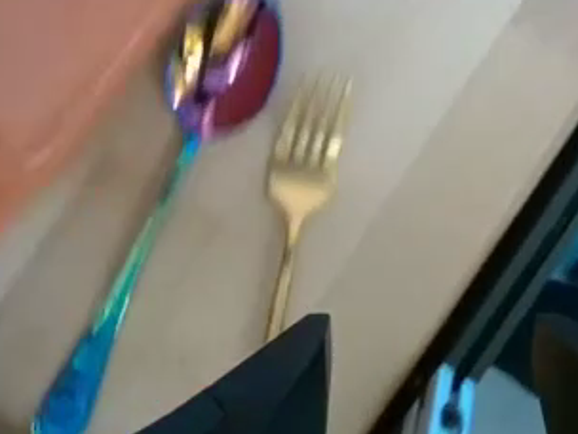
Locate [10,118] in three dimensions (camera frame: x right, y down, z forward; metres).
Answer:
(-0.090, -0.032, 0.216)

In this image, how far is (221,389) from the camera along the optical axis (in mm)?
76

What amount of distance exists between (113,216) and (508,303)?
0.156m

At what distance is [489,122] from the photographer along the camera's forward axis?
9.26 inches

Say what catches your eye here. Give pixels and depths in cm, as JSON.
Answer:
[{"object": "iridescent spoon", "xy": [149, 229], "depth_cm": 22.5}]

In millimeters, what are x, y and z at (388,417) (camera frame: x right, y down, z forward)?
(42, 83, 250)

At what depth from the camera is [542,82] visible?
23.5cm

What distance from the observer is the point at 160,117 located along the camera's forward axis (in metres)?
0.221

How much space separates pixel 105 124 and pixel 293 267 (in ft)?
0.271

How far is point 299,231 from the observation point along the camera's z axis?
23.3cm

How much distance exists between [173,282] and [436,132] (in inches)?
4.45

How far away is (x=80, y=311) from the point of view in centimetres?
22.9

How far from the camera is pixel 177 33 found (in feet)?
0.713

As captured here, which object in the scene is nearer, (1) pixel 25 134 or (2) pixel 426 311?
(1) pixel 25 134

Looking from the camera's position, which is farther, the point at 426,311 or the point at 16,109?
the point at 426,311

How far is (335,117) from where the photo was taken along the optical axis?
0.228m

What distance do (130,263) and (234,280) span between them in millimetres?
37

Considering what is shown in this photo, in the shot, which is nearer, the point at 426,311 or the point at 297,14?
the point at 297,14
